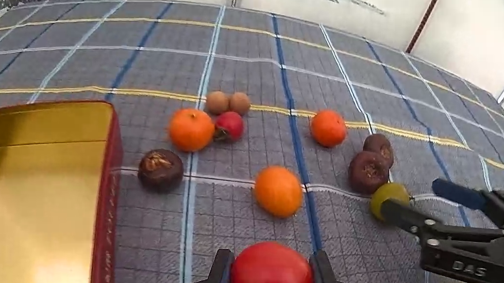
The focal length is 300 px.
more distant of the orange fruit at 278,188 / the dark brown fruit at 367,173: dark brown fruit
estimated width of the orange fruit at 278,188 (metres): 0.041
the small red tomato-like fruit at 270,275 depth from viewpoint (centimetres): 9.9
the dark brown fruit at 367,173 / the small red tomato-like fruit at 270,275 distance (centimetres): 20.1
